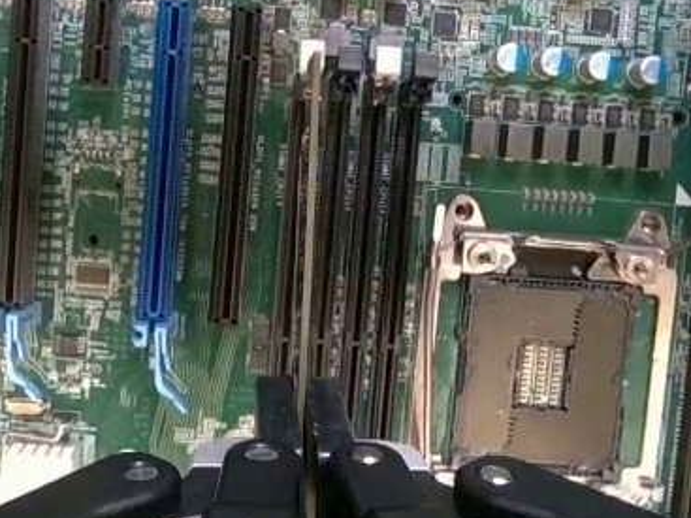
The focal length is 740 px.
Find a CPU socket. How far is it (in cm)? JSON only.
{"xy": [550, 372], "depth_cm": 22.0}
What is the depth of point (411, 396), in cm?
22.0
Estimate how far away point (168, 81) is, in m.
0.205
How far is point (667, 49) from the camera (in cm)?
21.6
